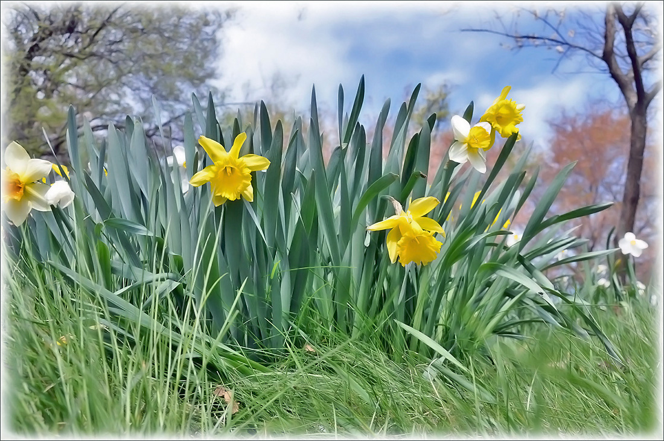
Prompt: What's the distance from my viewpoint to the white daffodil @ (470, 142)?
(A) 13.1in (B) 25.9in
Response: (B)

Prompt: What is the maximum extent of the yellow daffodil @ (228, 171)?
(A) 1.6in (B) 7.5in (C) 3.5in
Response: (C)

Prompt: distance camera the yellow daffodil @ (228, 171)
(A) 23.2in (B) 13.9in
Response: (A)

Prompt: Q: distance between the white daffodil @ (470, 142) and the yellow flower center @ (418, 247)?
(A) 10.3in (B) 5.9in
Response: (B)

Prompt: Longest side of the white daffodil @ (470, 142) — how long?
(A) 2.9in (B) 6.2in (C) 4.3in
Response: (A)

